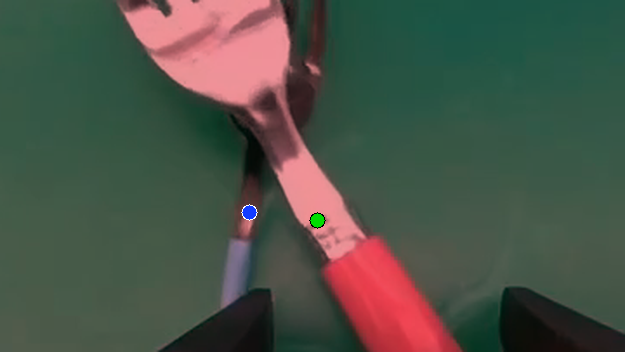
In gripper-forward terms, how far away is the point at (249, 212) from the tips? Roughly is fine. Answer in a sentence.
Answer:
The fingertips would come level with the point at (249, 212) after a forward move of 0.01m.
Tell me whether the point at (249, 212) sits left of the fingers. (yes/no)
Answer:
yes
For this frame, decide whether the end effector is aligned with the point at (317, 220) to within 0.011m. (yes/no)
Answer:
no
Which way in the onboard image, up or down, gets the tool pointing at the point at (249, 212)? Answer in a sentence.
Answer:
In this camera frame, the fingers aim at the point at (249, 212) once they move up.
